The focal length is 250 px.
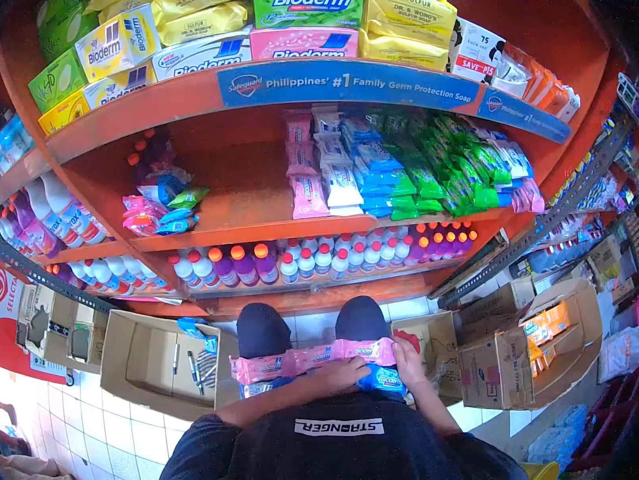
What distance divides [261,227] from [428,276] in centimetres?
77.9

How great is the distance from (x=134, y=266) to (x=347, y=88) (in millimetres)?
627

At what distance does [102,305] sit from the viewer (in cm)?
59.2

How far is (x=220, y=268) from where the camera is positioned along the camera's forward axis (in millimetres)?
567

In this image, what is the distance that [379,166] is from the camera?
40.7 centimetres

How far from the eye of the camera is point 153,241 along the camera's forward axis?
1.287 feet

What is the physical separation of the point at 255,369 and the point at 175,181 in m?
0.417

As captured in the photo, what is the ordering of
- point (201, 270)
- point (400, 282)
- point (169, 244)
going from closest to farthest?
point (169, 244) → point (201, 270) → point (400, 282)

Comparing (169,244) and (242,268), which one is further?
(242,268)

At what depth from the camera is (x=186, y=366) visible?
31.36 inches

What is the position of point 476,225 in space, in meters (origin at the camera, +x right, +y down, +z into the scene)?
(0.480, -0.046, 0.636)

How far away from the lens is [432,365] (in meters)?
0.840

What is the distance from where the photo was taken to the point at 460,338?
74.1 centimetres

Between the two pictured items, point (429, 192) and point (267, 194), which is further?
point (267, 194)

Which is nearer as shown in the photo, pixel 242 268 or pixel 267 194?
pixel 267 194

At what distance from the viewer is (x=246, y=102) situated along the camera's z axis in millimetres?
212

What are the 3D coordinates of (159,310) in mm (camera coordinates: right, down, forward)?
(-655, 293, 821)

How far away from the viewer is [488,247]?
653mm

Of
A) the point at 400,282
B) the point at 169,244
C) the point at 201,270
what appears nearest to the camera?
the point at 169,244

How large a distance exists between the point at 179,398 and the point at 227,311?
454mm

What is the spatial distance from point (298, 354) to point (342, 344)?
10.3cm

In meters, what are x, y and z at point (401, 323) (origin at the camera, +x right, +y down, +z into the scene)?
(0.350, 0.350, 0.954)

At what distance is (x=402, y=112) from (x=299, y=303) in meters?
0.745
